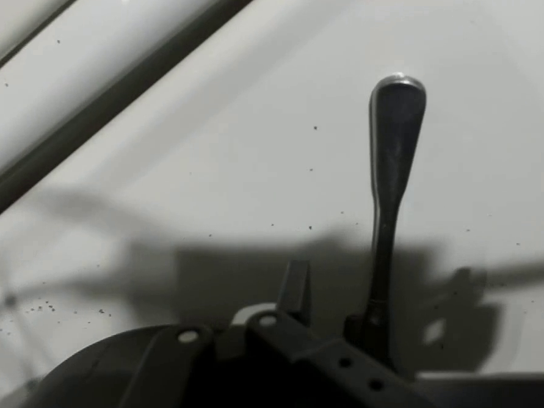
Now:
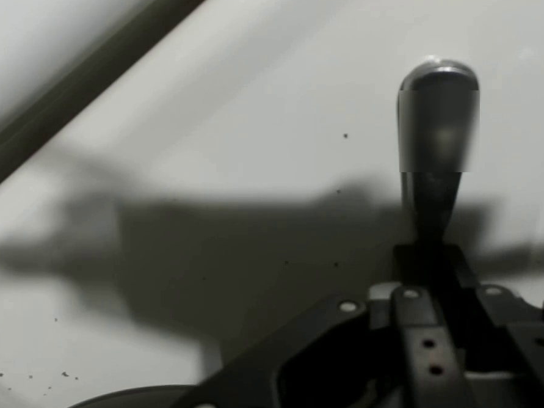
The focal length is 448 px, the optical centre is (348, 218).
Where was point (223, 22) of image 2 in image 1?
[232, 44]
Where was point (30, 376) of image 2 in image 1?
[75, 312]
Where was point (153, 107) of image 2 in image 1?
[180, 104]
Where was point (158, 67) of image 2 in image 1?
[185, 75]
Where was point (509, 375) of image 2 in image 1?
on the gripper
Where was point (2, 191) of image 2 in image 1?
[68, 162]
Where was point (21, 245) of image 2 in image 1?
[78, 204]
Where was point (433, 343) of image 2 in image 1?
on the gripper
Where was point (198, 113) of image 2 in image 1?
[212, 109]
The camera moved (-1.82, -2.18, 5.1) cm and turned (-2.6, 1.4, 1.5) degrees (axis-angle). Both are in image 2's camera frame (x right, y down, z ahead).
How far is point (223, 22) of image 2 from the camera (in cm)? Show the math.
Same point in image 1: (232, 44)
Lens distortion: small
Without the rotation = (232, 44) rotated by (2.6, -1.4, -1.5) degrees = (213, 22)
Parallax in x = 213 − 223 = -10 px
Pixels from centre = 213 − 348 = -135 px
Depth = (focal length × move right − pixels from centre × move ahead) / parallax = (448 × (-1.82) − (-135) × 5.1) / (-10) = (-815.36 − (-688.5)) / (-10) = -126.86 / (-10) = 12.7 cm
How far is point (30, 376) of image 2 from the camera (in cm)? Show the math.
Same point in image 1: (75, 312)
Lens distortion: small
Without the rotation = (75, 312) rotated by (2.6, -1.4, -1.5) degrees = (65, 300)
Parallax in y = 300 − 376 = -76 px
Pixels from centre = 300 − 218 = 82 px
Depth = (focal length × move down − pixels from centre × move ahead) / parallax = (448 × (-2.18) − 82 × 5.1) / (-76) = (-976.64 − 418.2) / (-76) = -1394.84 / (-76) = 18.4 cm
